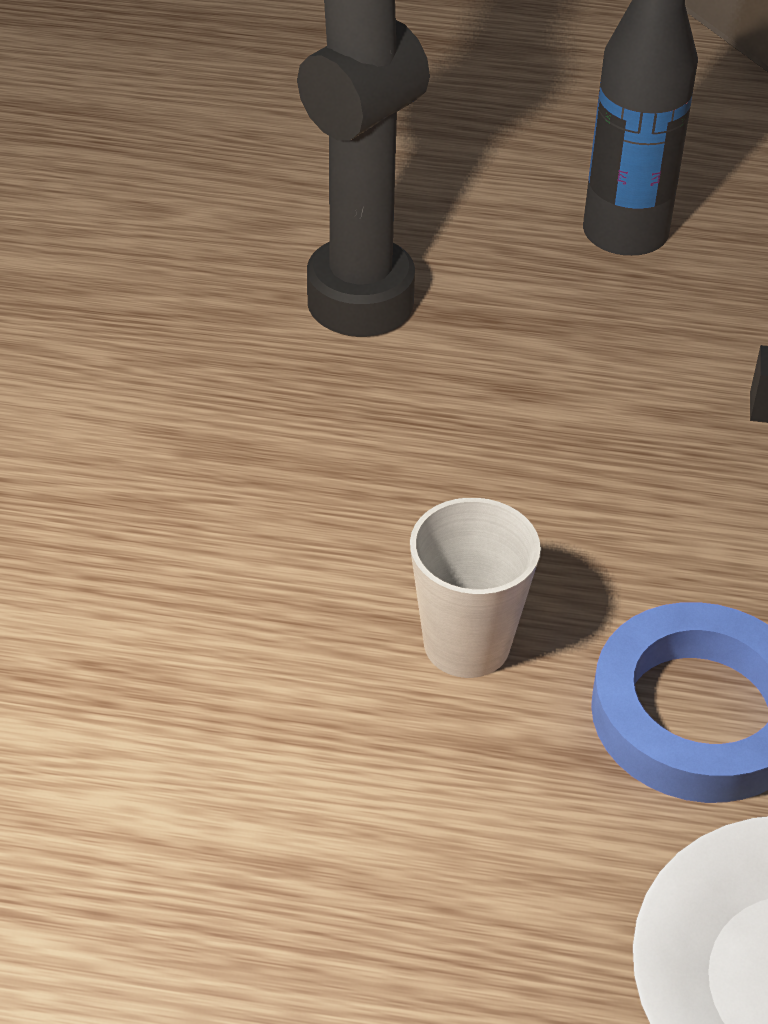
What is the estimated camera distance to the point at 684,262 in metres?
1.252

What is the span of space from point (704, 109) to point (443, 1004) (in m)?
0.768

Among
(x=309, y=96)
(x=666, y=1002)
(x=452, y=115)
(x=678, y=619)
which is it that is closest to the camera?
(x=666, y=1002)

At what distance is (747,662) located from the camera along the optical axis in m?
0.998

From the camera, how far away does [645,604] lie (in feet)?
3.412

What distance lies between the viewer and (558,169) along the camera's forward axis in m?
1.322

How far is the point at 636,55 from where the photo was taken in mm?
1151

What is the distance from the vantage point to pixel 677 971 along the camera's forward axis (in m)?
0.868

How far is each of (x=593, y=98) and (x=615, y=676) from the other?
574 mm

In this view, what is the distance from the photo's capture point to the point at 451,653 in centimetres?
98.5

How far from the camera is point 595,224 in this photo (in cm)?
125.2

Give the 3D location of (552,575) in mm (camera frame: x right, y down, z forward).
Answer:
(97, 36, 1054)

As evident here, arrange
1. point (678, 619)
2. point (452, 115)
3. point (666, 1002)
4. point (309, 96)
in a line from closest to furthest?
point (666, 1002) → point (678, 619) → point (309, 96) → point (452, 115)

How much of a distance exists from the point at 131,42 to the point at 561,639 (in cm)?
66.2

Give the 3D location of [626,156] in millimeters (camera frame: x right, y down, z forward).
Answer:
(158, -232, 1199)

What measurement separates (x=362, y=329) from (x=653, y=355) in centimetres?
18.8

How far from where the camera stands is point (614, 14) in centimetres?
146.6

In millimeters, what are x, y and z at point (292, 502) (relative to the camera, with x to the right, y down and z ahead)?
(-54, -6, 1089)

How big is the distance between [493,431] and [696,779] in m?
0.287

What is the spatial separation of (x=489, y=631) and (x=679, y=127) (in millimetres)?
407

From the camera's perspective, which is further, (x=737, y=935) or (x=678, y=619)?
(x=678, y=619)

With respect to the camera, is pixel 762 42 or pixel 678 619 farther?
pixel 762 42

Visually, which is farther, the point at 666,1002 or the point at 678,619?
the point at 678,619
